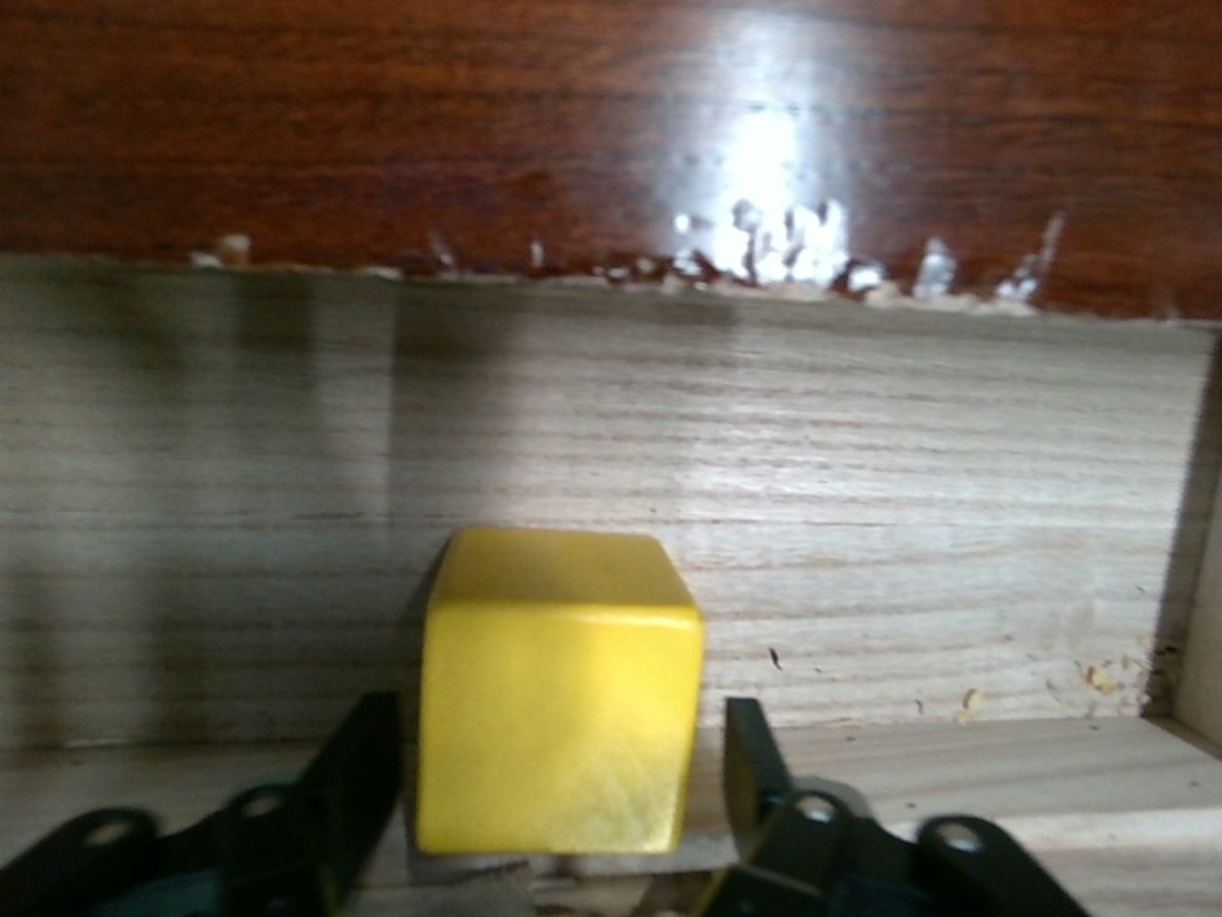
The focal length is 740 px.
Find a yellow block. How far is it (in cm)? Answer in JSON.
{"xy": [562, 635], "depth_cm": 12.6}
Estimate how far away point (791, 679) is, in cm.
18.6
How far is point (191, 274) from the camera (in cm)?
15.3
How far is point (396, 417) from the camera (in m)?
0.164
